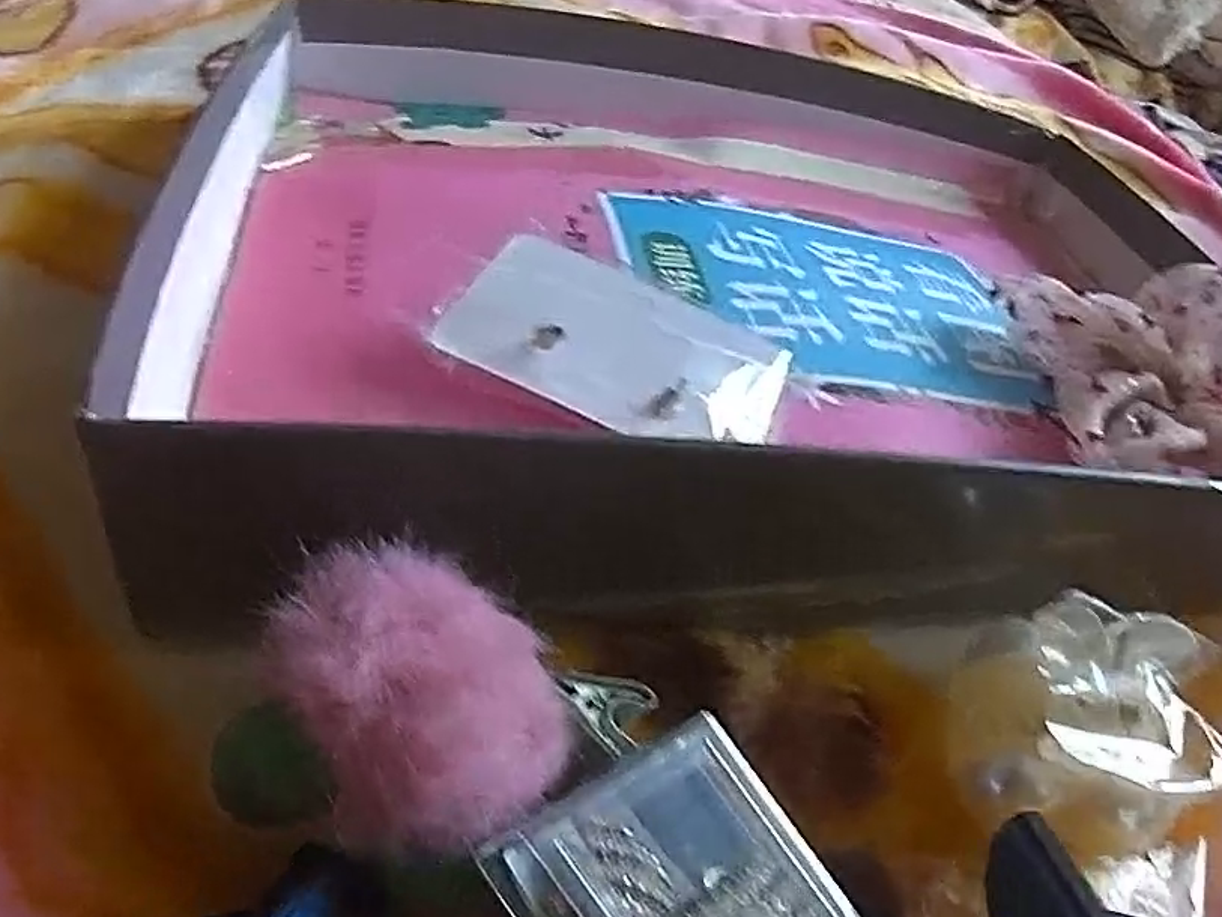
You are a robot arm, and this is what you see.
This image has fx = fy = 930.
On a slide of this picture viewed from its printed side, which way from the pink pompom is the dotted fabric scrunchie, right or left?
right

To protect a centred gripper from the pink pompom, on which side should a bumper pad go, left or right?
left

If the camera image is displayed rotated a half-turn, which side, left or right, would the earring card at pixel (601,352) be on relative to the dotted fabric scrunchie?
right

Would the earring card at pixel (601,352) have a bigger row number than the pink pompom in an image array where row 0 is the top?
no

